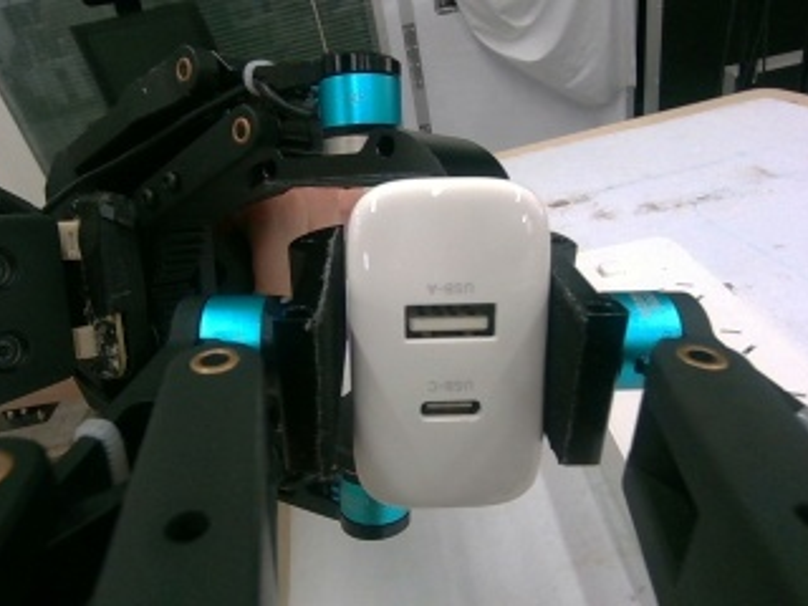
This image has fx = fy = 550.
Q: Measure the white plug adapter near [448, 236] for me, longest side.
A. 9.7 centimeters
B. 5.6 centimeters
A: B
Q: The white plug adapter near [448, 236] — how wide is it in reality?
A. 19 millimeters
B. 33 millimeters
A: B
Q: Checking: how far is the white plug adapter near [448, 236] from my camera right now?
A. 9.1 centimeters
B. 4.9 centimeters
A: A
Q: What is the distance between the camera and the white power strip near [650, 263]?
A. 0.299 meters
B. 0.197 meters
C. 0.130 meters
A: A
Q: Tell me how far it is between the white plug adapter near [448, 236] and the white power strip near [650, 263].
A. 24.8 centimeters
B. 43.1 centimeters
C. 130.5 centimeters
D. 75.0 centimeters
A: A
